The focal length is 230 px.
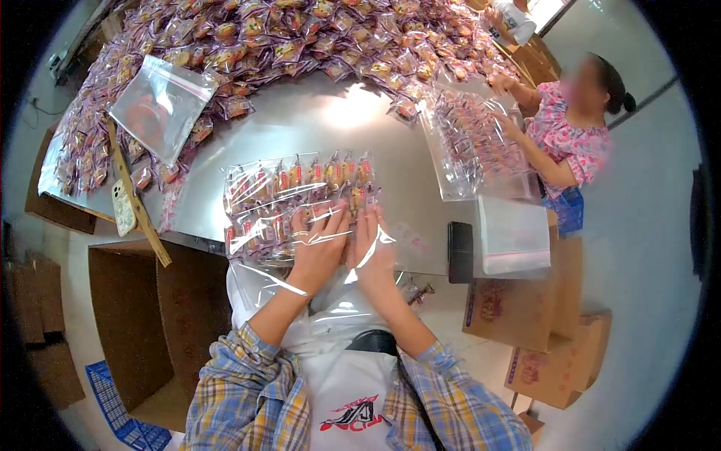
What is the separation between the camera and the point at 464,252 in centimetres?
55.5

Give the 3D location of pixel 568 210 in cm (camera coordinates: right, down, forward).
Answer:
(190.1, -11.7, 140.1)

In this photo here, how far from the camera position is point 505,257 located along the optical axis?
58.4 cm

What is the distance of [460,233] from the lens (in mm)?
562

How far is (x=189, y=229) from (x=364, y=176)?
43.6 cm

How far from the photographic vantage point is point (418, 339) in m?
0.37

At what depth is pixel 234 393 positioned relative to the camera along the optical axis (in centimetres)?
22.3

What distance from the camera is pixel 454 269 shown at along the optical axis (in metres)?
0.55

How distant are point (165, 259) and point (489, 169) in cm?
89.4

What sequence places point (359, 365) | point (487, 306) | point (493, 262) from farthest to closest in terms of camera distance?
point (487, 306), point (493, 262), point (359, 365)

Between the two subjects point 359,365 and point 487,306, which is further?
point 487,306

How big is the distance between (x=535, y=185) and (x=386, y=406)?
0.93m

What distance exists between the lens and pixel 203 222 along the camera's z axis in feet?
1.57

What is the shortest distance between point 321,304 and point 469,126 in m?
0.69

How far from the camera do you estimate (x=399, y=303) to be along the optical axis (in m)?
0.40

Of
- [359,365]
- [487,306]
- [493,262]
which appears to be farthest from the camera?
[487,306]

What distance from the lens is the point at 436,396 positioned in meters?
0.23

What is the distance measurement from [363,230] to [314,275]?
0.12m

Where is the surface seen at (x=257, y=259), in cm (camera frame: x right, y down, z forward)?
(-20.7, 7.7, 45.4)

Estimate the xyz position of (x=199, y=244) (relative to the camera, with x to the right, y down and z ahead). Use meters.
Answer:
(-0.801, 0.108, 0.988)

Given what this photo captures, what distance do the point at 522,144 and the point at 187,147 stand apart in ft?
3.50

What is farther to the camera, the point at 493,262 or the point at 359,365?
the point at 493,262
